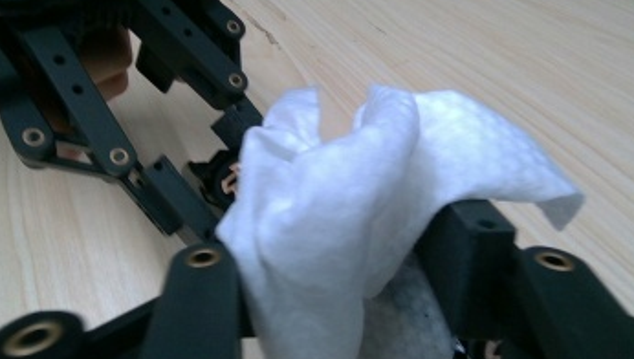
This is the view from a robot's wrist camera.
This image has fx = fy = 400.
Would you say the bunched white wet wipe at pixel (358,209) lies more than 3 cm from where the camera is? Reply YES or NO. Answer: YES
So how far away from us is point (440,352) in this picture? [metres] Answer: 0.084
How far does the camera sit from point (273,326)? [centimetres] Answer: 7.6
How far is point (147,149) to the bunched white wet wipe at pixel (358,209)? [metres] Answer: 0.188
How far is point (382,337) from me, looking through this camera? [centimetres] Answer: 8.6
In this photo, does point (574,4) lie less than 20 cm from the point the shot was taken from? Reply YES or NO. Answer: NO
